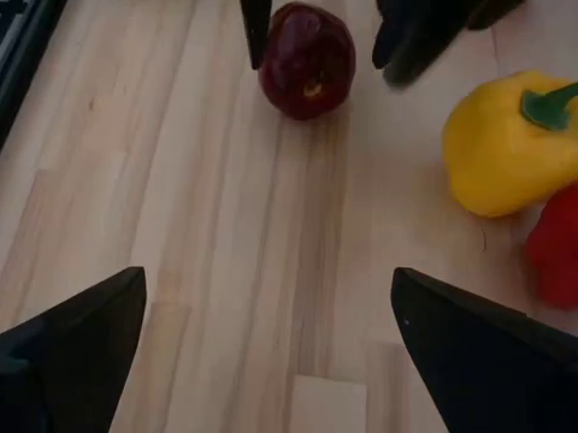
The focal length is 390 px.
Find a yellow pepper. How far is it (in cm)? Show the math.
Position in the image: (530, 132)
Edges: (509, 77), (546, 198)
Size in the image = sqrt((546 - 509)**2 + (198 - 77)**2) = 127 px
Physical size ~ 6.8 cm
Distance = focal length * physical size / size in the image = 390 * 6.8 / 127 = 20.9 cm
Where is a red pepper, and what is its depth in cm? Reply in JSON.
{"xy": [576, 236], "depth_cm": 18.5}
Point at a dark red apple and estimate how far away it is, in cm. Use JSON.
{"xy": [307, 65], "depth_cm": 25.2}
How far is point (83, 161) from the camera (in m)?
0.303
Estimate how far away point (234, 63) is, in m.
0.328
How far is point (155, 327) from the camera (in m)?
0.248
